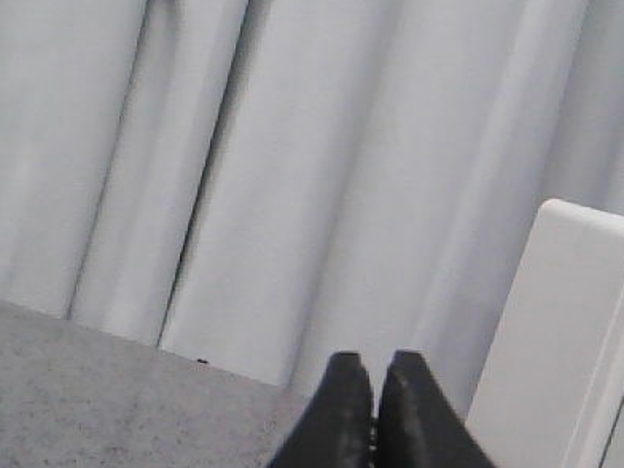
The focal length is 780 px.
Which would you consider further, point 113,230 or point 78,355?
point 113,230

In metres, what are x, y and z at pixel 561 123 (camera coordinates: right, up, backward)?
(0.202, 0.090, -0.620)

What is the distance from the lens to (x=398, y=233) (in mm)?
635

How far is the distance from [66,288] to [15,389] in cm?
15.2

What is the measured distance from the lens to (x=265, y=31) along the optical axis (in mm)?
602

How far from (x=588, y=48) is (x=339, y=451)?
603 mm

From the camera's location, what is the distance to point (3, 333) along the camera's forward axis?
574mm

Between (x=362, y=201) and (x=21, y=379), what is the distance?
0.911ft

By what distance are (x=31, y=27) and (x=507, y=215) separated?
39.9 cm

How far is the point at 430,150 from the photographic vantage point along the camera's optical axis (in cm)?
62.8

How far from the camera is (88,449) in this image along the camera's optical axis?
44.6 cm

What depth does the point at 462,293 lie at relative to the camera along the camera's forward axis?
1.989ft

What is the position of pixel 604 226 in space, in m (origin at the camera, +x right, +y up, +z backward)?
(0.120, 0.003, -0.314)

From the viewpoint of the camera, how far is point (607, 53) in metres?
0.620

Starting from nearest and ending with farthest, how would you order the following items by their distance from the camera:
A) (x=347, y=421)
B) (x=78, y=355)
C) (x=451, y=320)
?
(x=347, y=421) → (x=78, y=355) → (x=451, y=320)

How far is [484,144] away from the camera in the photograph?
1.939ft

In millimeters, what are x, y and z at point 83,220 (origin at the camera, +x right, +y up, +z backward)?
(-177, 11, -631)

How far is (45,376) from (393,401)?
467 mm

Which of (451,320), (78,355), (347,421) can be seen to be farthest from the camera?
(451,320)

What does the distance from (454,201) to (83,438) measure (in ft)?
1.041

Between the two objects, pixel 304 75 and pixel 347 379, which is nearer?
pixel 347 379

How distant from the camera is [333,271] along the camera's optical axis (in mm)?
644
